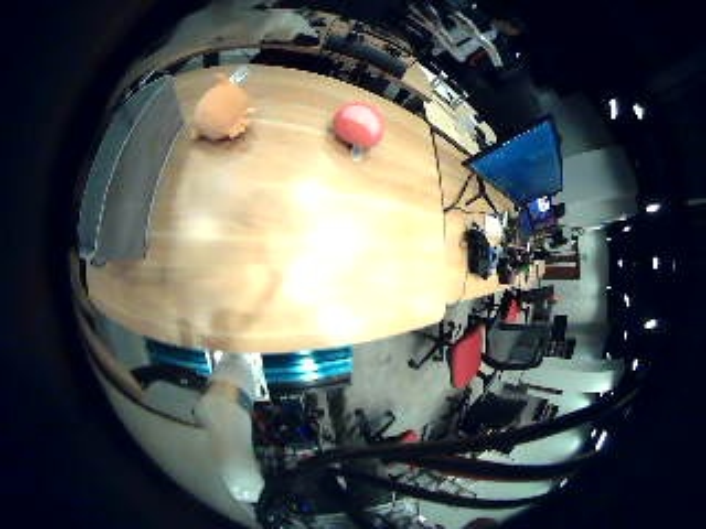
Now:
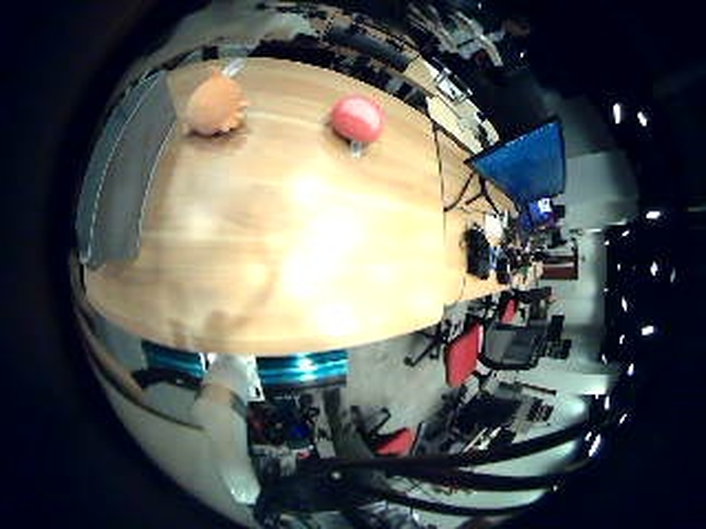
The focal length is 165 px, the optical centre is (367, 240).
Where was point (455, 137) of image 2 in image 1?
[453, 140]
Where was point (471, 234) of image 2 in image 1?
[470, 234]
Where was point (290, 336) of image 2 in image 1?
[294, 333]
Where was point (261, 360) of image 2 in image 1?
[266, 359]
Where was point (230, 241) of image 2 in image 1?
[238, 241]
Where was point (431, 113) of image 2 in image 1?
[428, 117]
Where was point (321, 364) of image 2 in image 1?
[324, 363]
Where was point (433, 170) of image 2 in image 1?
[432, 172]
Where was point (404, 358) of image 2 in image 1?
[409, 360]
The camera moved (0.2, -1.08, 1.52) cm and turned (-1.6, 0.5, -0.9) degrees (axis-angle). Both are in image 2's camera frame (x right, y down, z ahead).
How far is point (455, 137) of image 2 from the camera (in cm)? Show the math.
Same point in image 1: (453, 140)
Lens distortion: too large to triangulate
Depth ~ 71.6 cm
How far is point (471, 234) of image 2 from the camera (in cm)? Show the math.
Same point in image 1: (470, 234)
Lens distortion: too large to triangulate
Depth ~ 61.9 cm
